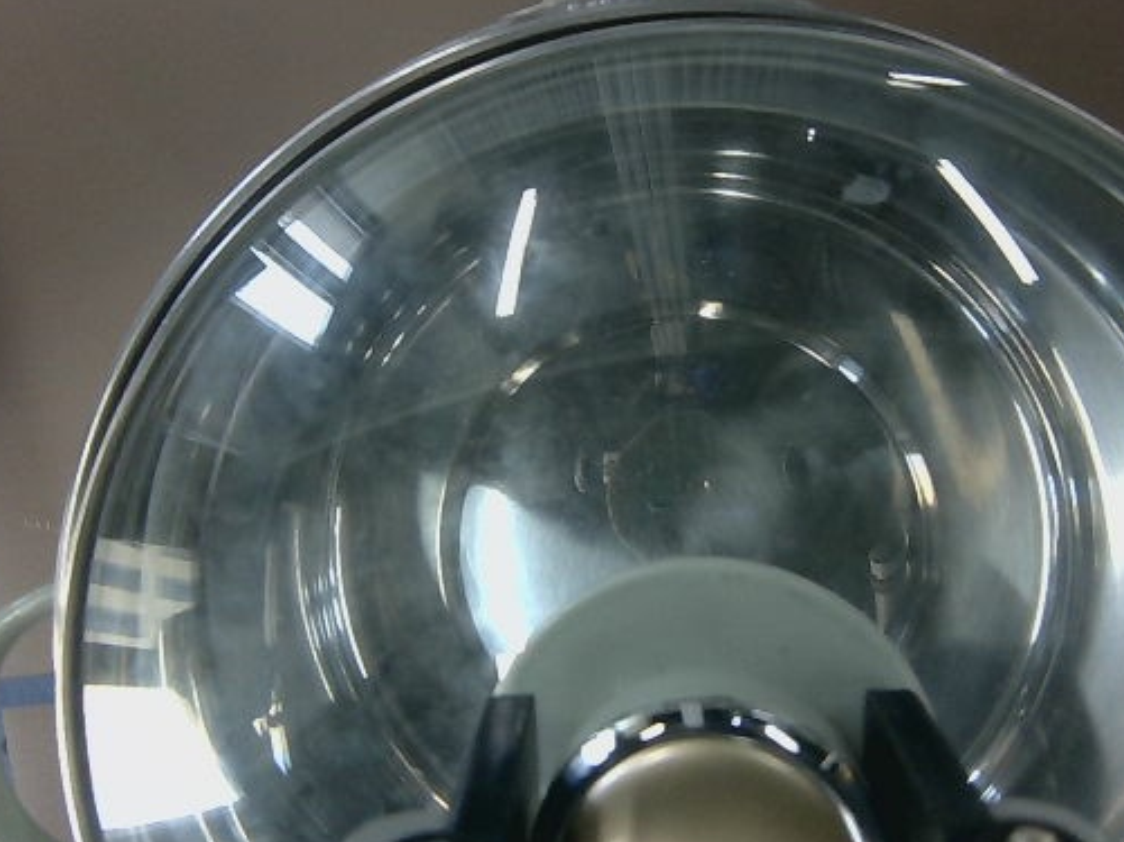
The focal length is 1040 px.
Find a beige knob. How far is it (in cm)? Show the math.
Pixel: (701, 822)
Edges: (573, 821), (849, 821)
Span in the image = 849 - 573 = 276 px
Actual span ~ 3.3 cm
Depth = focal length * actual span / span in the image = 1040 * 3.3 / 276 = 12.4 cm
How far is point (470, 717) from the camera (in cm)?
26.6
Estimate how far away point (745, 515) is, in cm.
27.4
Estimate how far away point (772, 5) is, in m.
0.179
